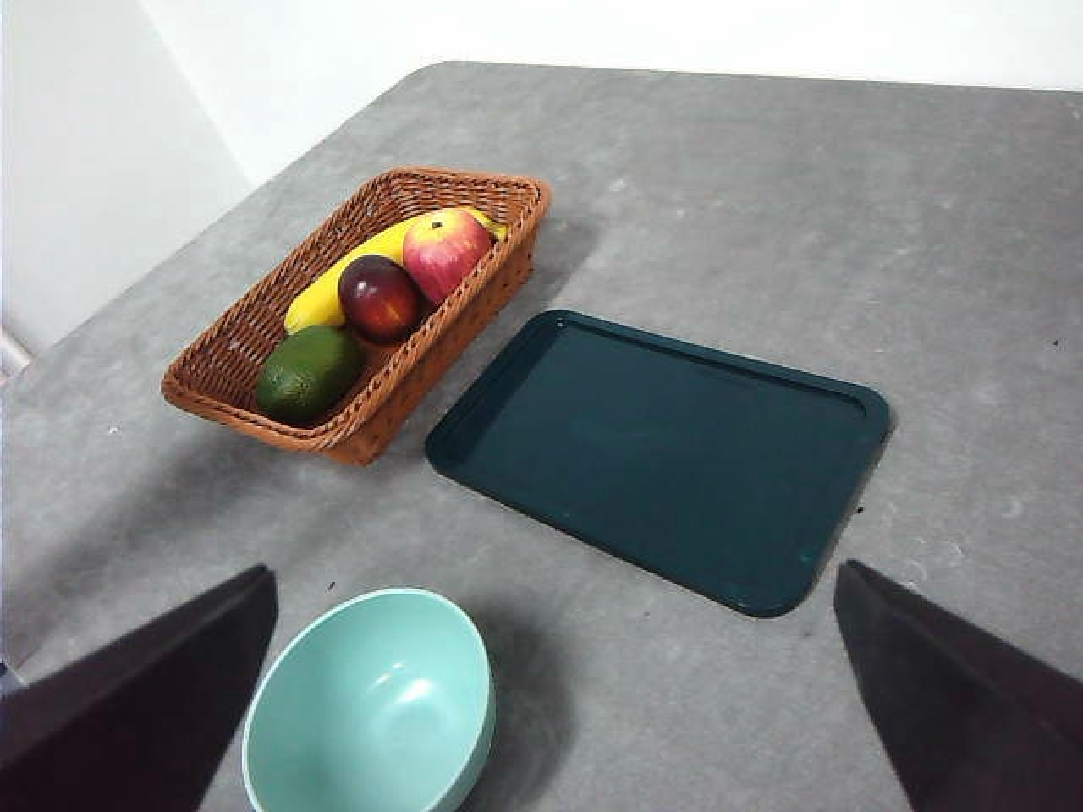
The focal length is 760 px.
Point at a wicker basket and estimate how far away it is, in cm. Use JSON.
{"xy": [220, 347], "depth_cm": 59.2}
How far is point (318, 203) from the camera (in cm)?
82.4
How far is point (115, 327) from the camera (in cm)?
74.9
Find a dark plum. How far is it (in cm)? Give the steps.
Pixel: (379, 298)
Endpoints: (346, 321), (408, 279)
Apparent size = sqrt((408 - 346)^2 + (321 - 279)^2) = 75 px
Real size: about 5.8 cm
Distance = focal length * real size / apparent size = 760 * 5.8 / 75 = 58.8 cm
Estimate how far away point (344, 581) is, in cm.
47.3
